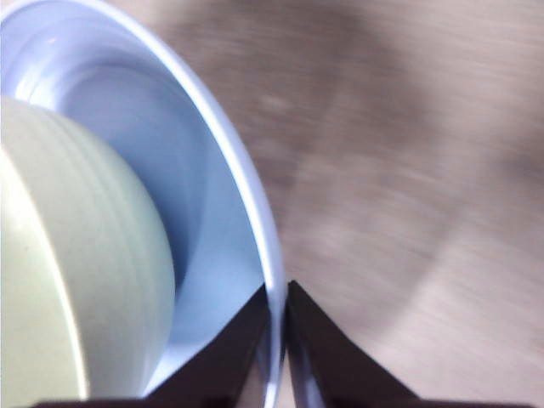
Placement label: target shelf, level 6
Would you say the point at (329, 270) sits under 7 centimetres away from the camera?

No.

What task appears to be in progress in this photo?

The gripper appears to be handling one dish that has another item inside it.

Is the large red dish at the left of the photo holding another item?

Yes, but the dish is blue.

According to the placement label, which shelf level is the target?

The target is shelf level 6.

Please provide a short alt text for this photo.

A close-up, blurry view of a pale green rounded item inside a blue dish, with dark gripper tips at its rim.

